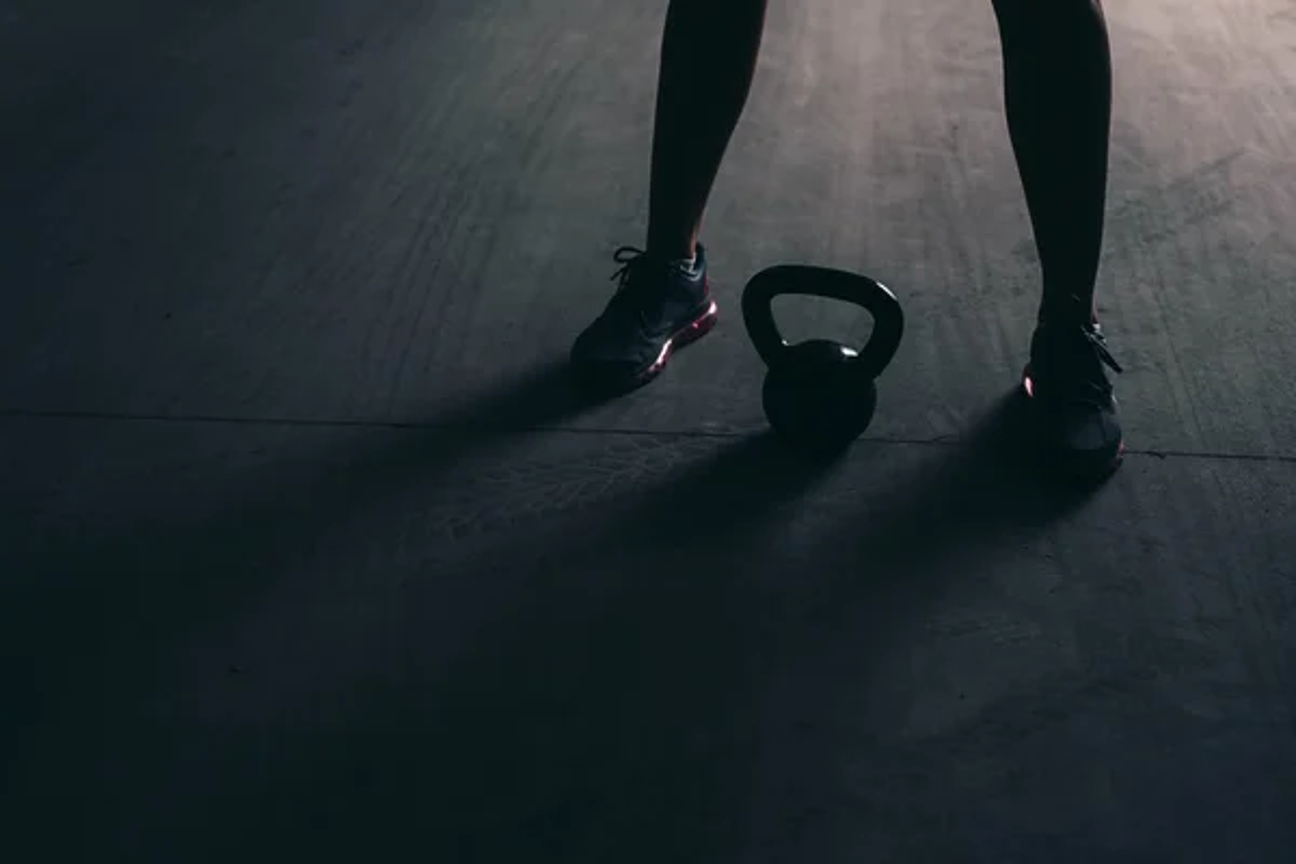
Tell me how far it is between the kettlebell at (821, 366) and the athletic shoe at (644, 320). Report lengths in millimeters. 343 mm
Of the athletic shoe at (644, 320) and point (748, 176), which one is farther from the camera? point (748, 176)
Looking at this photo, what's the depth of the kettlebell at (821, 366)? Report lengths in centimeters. 290.1 cm
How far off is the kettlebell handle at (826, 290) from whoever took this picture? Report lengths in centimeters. 285.3 cm
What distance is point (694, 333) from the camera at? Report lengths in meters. 3.231 m
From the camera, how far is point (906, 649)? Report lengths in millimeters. 2674 mm
